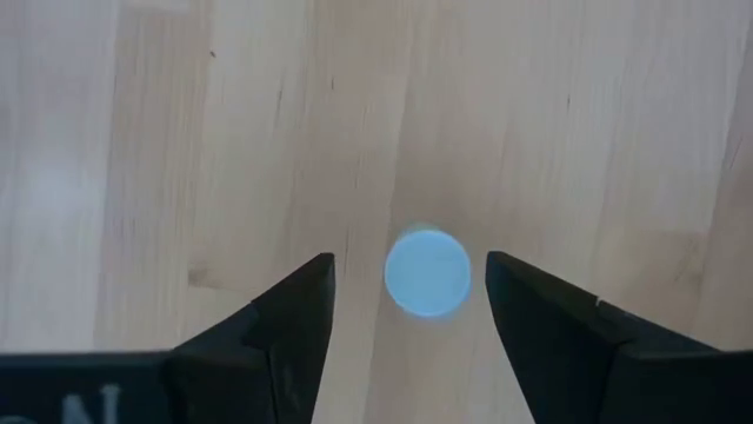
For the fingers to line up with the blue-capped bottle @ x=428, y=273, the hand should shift 5 millimeters to the right.
